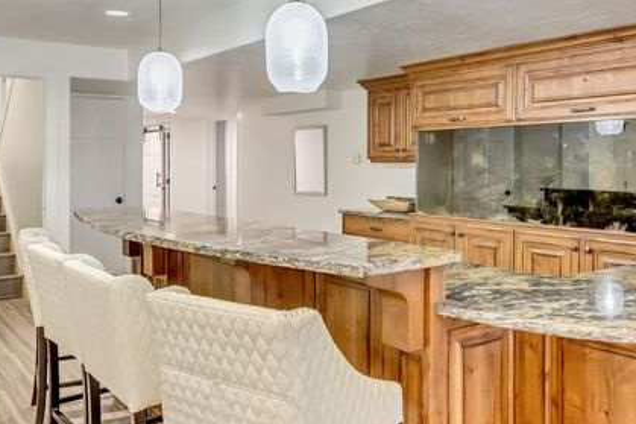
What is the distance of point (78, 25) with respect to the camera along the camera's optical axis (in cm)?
454

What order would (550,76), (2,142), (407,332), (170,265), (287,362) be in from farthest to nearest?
(2,142) → (550,76) → (170,265) → (407,332) → (287,362)

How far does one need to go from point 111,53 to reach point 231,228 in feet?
12.4

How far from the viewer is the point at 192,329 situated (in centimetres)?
161

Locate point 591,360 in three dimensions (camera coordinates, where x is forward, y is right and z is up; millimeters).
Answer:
(2001, 860, -463)

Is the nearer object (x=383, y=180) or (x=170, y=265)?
(x=170, y=265)

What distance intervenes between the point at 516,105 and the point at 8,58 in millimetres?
4129

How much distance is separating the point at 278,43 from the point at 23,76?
3756 mm

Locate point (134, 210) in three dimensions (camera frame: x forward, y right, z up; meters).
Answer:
(3.38, -1.03, 0.02)

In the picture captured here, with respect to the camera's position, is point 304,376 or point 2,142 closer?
point 304,376

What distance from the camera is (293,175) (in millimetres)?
7065

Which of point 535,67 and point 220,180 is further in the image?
point 220,180

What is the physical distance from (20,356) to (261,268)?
2936 mm

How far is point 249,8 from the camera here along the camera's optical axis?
12.8 feet

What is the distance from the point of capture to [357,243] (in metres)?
2.03

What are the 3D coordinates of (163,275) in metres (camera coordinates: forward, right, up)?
(3.07, -0.78, -0.31)

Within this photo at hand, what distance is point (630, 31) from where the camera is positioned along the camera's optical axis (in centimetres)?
337

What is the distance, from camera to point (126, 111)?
21.6 feet

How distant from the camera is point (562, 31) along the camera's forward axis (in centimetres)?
351

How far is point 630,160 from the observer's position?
368cm

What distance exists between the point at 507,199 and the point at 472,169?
15.5 inches

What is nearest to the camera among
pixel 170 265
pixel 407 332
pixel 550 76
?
pixel 407 332

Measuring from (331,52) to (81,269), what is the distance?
2.61 m
